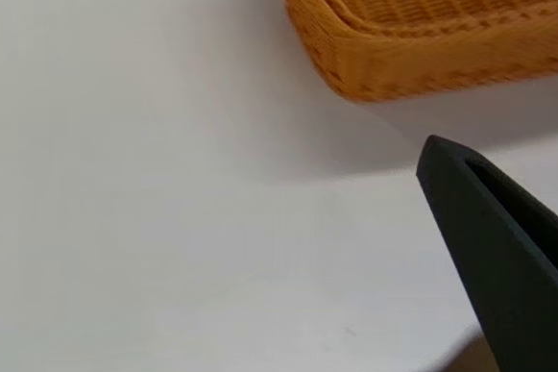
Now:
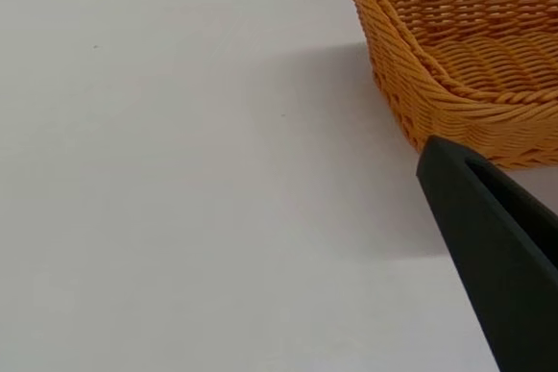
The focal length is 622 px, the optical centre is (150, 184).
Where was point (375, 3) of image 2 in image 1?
out of view
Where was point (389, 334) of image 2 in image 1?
[300, 250]
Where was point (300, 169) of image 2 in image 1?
[219, 104]
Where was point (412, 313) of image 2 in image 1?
[320, 231]
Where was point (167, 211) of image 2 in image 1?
[95, 149]
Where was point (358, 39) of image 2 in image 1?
out of view
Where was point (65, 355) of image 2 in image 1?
[5, 288]
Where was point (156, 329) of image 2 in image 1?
[89, 259]
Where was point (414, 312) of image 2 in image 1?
[322, 230]
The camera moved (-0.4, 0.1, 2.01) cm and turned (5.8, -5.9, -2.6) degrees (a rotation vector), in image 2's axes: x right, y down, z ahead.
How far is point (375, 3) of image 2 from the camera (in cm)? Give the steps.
In image 1: out of view, so can't triangulate
Depth by eye ~ 38.3 cm
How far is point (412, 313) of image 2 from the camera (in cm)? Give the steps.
In image 1: (320, 231)
Lens distortion: small
Corrected for the turn = (320, 231) rotated by (-5.8, 5.9, 2.6) degrees = (390, 307)
Disparity in x = 390 - 412 = -22 px
Pixels from centre = 390 - 150 = 240 px
Depth = (focal length * move right - pixels from centre * move ahead) / disparity = (622 * (-0.4) - 240 * 2.01) / (-22) = (-248.8 - 482.4) / (-22) = -731.2 / (-22) = 33.2 cm
